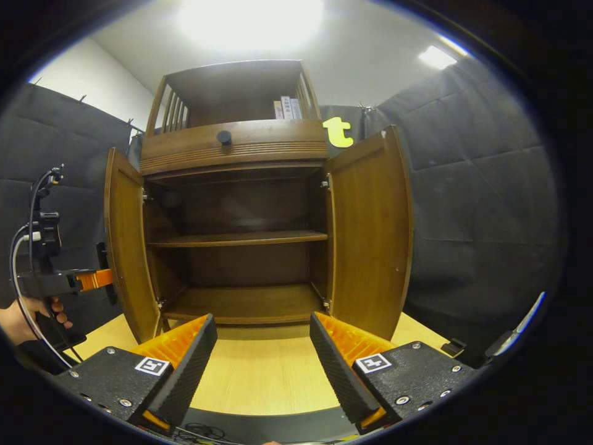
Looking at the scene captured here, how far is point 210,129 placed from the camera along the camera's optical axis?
1.544ft

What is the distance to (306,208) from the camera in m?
0.871

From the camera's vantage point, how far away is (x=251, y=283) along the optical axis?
2.932ft

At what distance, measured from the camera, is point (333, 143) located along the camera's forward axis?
4.331 feet

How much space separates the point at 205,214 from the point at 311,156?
578 mm

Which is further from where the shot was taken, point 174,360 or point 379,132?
point 379,132

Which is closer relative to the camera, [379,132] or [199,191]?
[379,132]

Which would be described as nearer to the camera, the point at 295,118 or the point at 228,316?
the point at 228,316

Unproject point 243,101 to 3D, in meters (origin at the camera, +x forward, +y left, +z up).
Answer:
(0.798, 0.231, 0.695)

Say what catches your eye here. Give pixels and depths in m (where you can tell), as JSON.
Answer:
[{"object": "light wooden floor", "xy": [254, 377], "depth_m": 0.347}, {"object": "dark shelves", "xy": [236, 238]}, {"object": "brown wooden double-door shoe cabinet", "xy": [236, 185]}]

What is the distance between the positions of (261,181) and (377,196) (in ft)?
2.033

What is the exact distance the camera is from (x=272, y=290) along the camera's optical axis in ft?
2.716

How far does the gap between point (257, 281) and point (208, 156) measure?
0.681m

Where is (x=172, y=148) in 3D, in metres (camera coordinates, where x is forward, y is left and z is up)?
(0.445, 0.338, 0.246)

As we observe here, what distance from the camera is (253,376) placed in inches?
13.77

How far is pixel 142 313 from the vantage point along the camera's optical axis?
31.8 cm

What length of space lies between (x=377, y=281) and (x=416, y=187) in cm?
77.8

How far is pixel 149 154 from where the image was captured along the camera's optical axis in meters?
0.428
